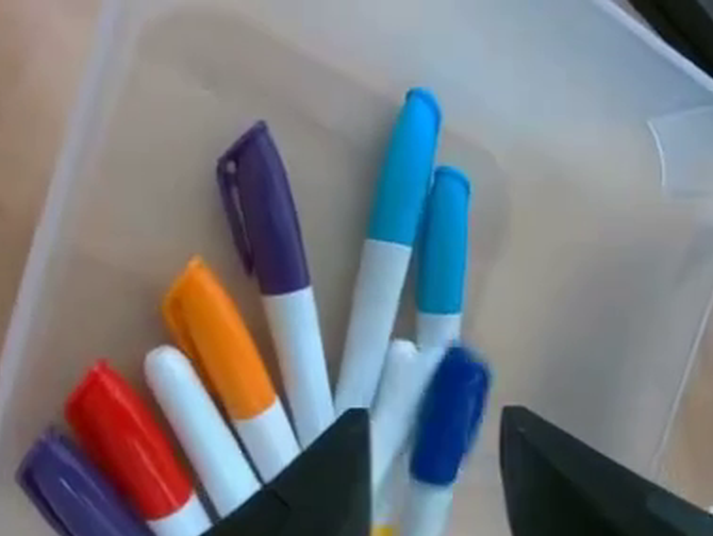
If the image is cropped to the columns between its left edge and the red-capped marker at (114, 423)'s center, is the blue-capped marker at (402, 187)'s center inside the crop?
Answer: no
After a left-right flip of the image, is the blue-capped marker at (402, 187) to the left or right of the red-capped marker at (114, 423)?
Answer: left
